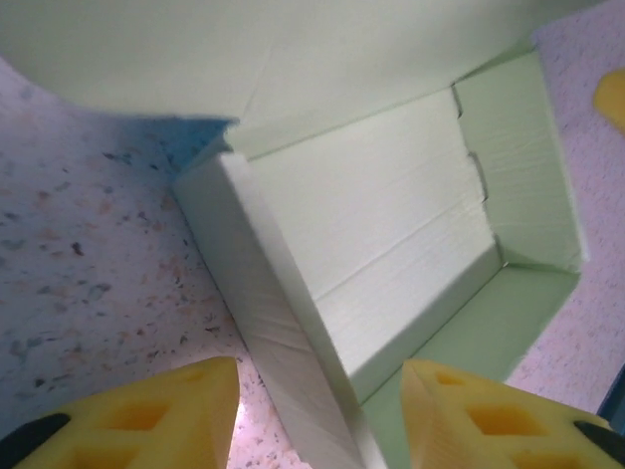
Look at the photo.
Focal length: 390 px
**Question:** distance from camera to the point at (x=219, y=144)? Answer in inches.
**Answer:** 3.4in

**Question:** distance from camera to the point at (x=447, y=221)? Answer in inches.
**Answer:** 7.3in

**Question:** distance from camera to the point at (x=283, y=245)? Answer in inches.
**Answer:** 3.3in

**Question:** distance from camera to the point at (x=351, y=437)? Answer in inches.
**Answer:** 3.6in

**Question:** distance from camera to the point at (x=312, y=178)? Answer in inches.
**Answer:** 5.5in

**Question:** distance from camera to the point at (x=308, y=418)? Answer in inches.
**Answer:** 4.3in

